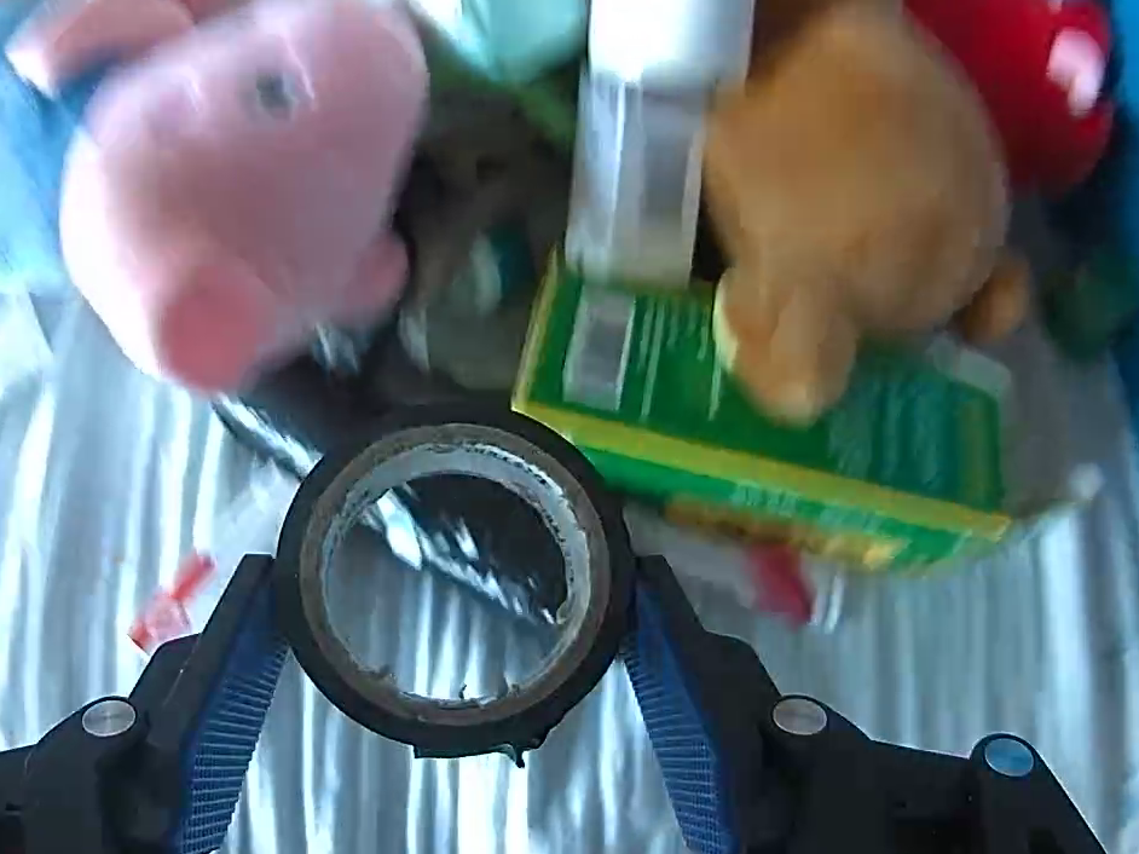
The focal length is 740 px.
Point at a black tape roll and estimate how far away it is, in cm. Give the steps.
Location: (506, 448)
Endpoints: (319, 462), (589, 691)
Apparent size = √((589 − 319)² + (691 − 462)²) = 354 px
Real size ≈ 5.2 cm
Depth = focal length × real size / apparent size = 740 × 5.2 / 354 = 10.9 cm
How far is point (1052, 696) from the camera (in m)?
0.154
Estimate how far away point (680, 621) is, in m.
0.092
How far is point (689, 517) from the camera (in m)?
0.179
